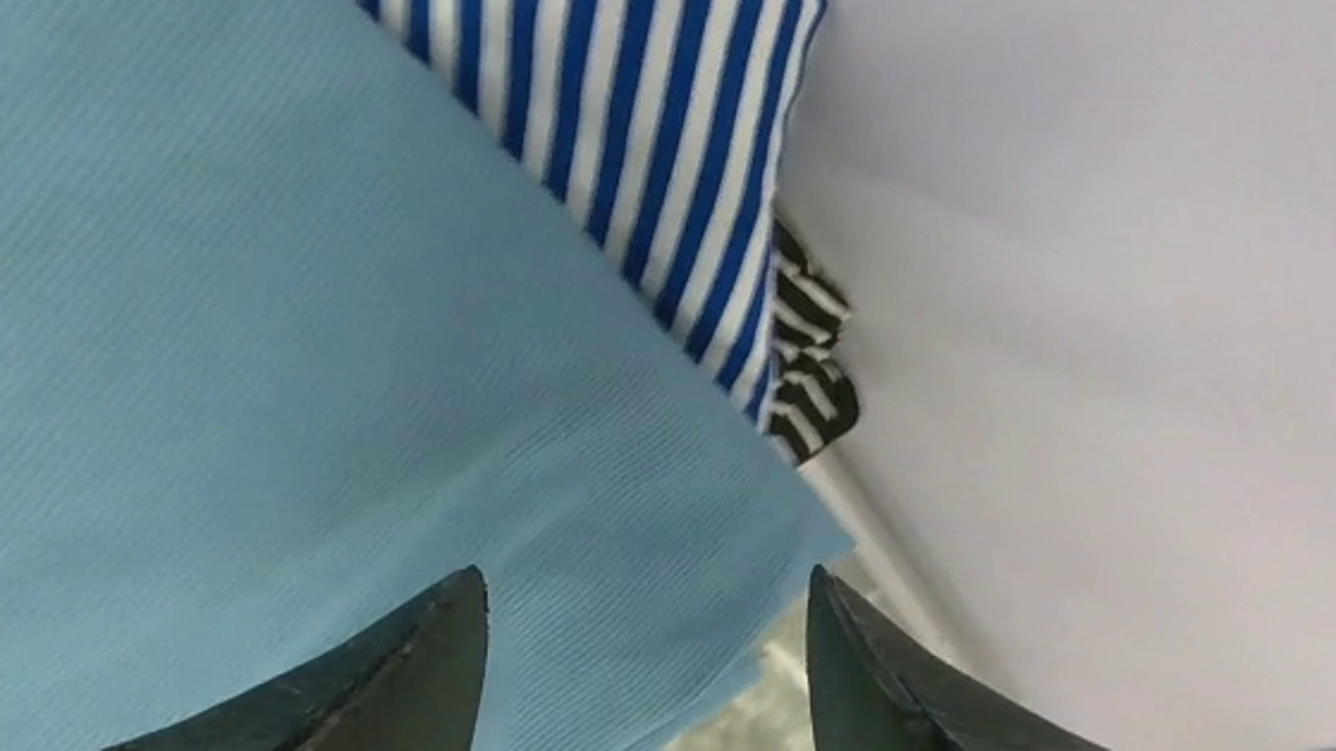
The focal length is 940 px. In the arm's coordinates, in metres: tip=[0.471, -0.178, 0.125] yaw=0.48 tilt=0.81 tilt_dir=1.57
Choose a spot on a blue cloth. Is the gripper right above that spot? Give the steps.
Blue cloth: pixel (256, 352)
Spot straight below the gripper: (559, 538)
Error right in the picture ≈ -0.053 m
Error up in the picture ≈ 0.038 m
Picture right, in the arm's axes = (cos(yaw), sin(yaw)) = (cos(0.48), sin(0.48)) = (0.887, 0.462)
Picture up, in the arm's axes = (-sin(yaw), cos(yaw)) = (-0.462, 0.887)
Move = error right × picture right + error up × picture up = -0.053 × (0.887, 0.462) + 0.038 × (-0.462, 0.887) = (-0.065, 0.009) m
Goal = tip + move = (0.471, -0.178) + (-0.065, 0.009) = (0.406, -0.169) m
Length of the move = √((-0.065)² + 0.009²) = 0.066 m
Lined up (within 0.02 m)? 0.066 ≥ 0.02, so no
